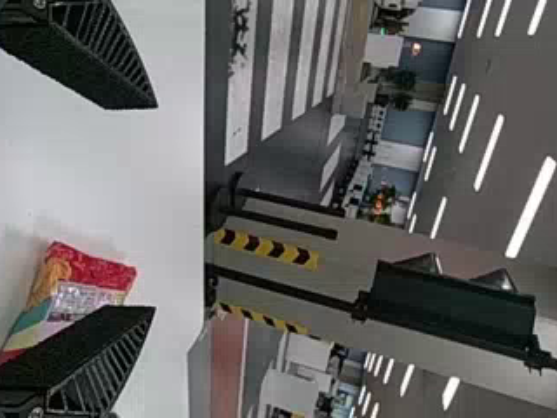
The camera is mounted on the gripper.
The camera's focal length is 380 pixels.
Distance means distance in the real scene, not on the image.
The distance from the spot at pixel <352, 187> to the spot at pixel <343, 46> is 5.39 m.
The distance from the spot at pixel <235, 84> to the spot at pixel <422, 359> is 2.36 m.
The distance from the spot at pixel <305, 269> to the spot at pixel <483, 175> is 4.61 m.
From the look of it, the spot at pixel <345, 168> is 11.34 m from the camera.
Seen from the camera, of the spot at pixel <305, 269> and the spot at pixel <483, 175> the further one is the spot at pixel <483, 175>.
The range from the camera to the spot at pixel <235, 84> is 2.60 m.
